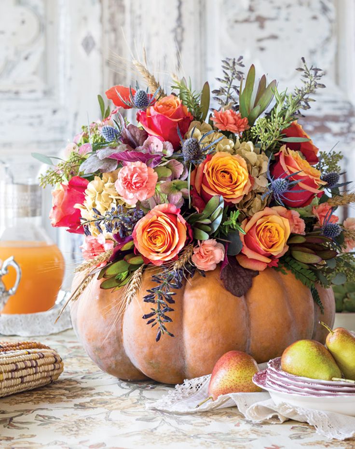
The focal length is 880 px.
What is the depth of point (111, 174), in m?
1.065
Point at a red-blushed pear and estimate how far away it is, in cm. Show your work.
Location: (232, 375)
Opposite edges: (197, 405), (253, 359)
Size in the image = sqrt((253 - 197)**2 + (405 - 359)**2) = 72 px
Actual size ~ 8.2 cm
Distance = focal length * actual size / size in the image = 880 * 8.2 / 72 = 100.2 cm
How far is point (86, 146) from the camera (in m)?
1.111
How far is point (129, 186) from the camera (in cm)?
101.6
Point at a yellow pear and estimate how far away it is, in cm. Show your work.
Location: (309, 361)
Opposite edges: (282, 353), (339, 369)
Size in the image = sqrt((339 - 282)**2 + (369 - 353)**2) = 59 px
Actual size ~ 6.3 cm
Distance = focal length * actual size / size in the image = 880 * 6.3 / 59 = 94.0 cm
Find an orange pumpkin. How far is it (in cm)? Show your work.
Location: (198, 325)
Opposite edges: (79, 337), (334, 310)
Size in the image = sqrt((334 - 79)**2 + (337 - 310)**2) = 256 px
Actual size ~ 30.3 cm
Distance = focal length * actual size / size in the image = 880 * 30.3 / 256 = 104.2 cm
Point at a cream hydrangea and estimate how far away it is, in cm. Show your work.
Location: (100, 199)
Opposite edges: (91, 234), (111, 171)
Size in the image = sqrt((111 - 91)**2 + (234 - 171)**2) = 66 px
Actual size ~ 7.9 cm
Distance = focal length * actual size / size in the image = 880 * 7.9 / 66 = 105.3 cm
